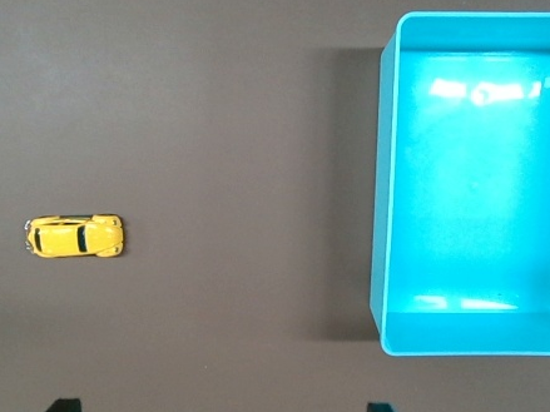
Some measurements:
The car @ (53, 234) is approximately 5 centimetres in width.
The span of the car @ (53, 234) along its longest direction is 11 centimetres.
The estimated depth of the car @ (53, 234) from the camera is 53 centimetres.
